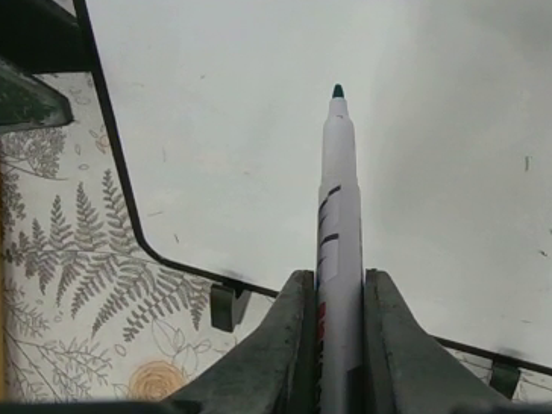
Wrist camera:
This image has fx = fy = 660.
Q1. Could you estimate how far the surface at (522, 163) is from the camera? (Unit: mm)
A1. 258

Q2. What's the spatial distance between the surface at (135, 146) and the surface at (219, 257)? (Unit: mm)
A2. 74

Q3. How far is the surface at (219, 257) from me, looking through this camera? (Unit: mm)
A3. 352

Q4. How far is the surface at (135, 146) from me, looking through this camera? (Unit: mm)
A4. 317

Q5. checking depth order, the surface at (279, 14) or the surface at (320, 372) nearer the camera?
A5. surface at (320, 372)

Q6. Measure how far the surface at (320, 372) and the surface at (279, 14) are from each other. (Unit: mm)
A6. 169

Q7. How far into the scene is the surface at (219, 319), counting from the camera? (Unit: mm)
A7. 365

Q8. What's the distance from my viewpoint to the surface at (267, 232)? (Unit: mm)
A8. 329

